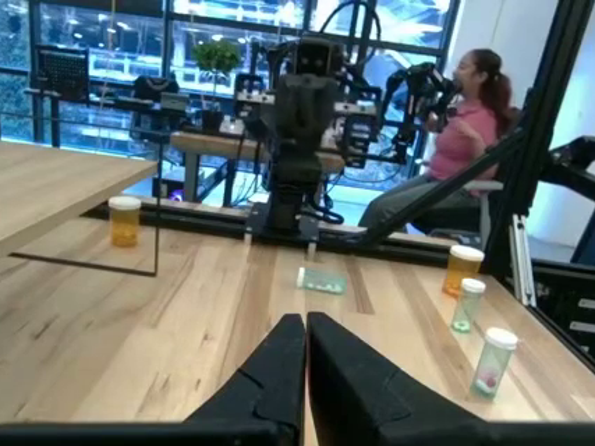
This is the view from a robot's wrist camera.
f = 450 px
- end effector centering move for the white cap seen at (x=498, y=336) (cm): right: 20.3 / down: 15.3
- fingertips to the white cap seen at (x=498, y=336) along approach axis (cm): 26.3
